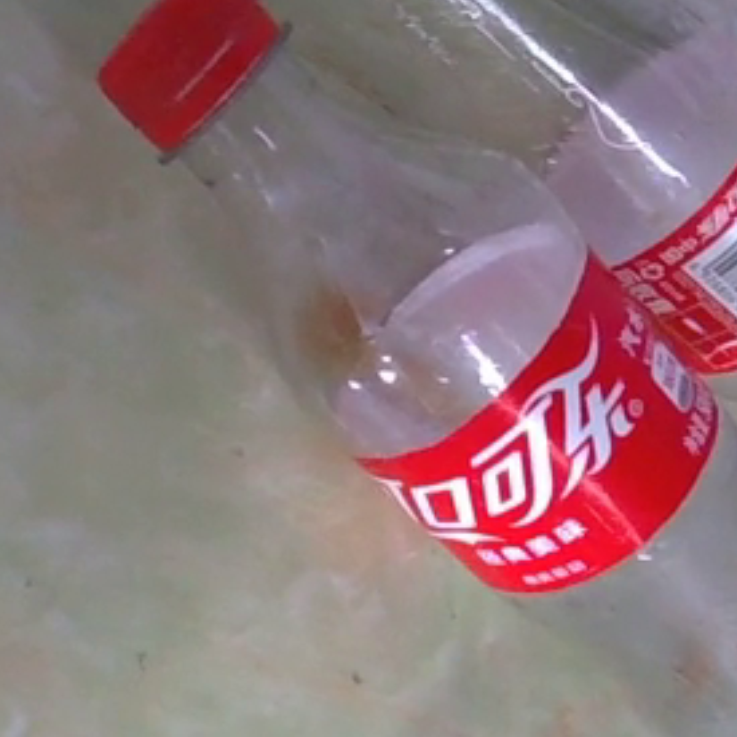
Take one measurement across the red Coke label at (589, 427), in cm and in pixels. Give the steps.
Physical span ≈ 5.6 cm
Opposite edges: (452, 549), (675, 352)
Span in pixels = √((675 - 452)² + (549 - 352)²) = 298 px
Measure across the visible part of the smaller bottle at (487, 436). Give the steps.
Physical span ≈ 5.6 cm
Opposite edges: (405, 508), (634, 309)
Span in pixels = √((634 - 405)² + (508 - 309)²) = 303 px
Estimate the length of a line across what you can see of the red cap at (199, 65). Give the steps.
Physical span ≈ 2.0 cm
Opposite edges: (146, 12), (229, 95)
Span in pixels = √((229 - 146)² + (95 - 12)²) = 117 px
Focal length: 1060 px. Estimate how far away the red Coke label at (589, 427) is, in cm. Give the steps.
Depth = focal length × physical span / span in pixels = 1060 × 5.6 / 298 = 19.9 cm
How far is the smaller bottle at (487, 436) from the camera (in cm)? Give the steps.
Depth = focal length × physical span / span in pixels = 1060 × 5.6 / 303 = 19.6 cm
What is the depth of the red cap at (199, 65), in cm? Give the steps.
Depth = focal length × physical span / span in pixels = 1060 × 2.0 / 117 = 18.1 cm
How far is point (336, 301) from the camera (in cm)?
19.6
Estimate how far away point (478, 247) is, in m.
0.185
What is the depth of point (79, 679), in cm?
20.8
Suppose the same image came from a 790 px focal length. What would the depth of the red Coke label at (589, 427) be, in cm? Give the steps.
Depth = focal length × physical span / span in pixels = 790 × 5.6 / 298 = 14.8 cm
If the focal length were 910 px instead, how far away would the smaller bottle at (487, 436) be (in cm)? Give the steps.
Depth = focal length × physical span / span in pixels = 910 × 5.6 / 303 = 16.8 cm
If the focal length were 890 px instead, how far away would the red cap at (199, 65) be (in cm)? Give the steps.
Depth = focal length × physical span / span in pixels = 890 × 2.0 / 117 = 15.2 cm
